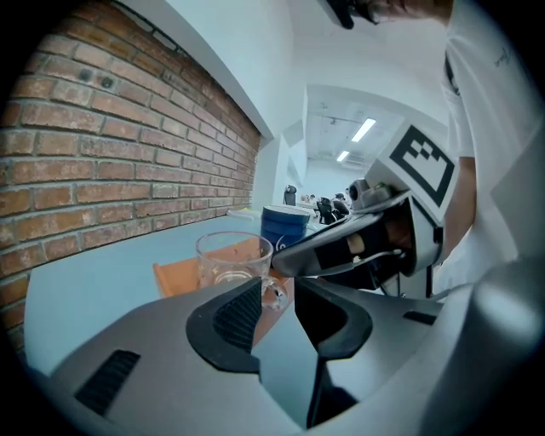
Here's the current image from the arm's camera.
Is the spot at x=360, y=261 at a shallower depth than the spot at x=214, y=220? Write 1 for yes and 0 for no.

1

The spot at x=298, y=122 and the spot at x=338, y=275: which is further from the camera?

The spot at x=298, y=122

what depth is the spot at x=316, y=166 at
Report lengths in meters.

4.353 m

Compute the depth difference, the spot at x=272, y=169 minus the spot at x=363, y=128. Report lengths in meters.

-1.173 m

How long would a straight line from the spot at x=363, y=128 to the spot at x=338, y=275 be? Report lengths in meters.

3.530 m

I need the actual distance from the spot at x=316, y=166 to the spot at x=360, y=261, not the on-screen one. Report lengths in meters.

4.878 m

